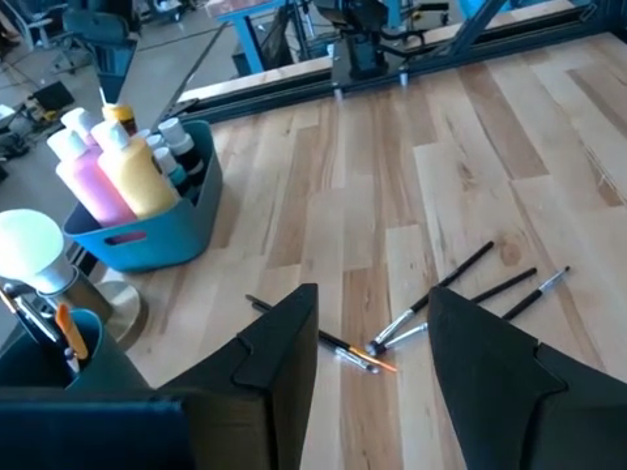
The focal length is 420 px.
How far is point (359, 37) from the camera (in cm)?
63.9
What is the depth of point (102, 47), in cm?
44.6
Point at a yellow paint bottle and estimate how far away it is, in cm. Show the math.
Position in the image: (127, 163)
Opposite edges: (102, 123), (159, 213)
Span in pixels = √((159 - 102)² + (213 - 123)²) = 107 px
Real span ≈ 10.1 cm
Distance from the camera = focal length × real span / span in pixels = 420 × 10.1 / 107 = 39.6 cm
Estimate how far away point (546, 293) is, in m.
0.337
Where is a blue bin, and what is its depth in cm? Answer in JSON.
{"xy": [158, 242], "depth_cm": 44.8}
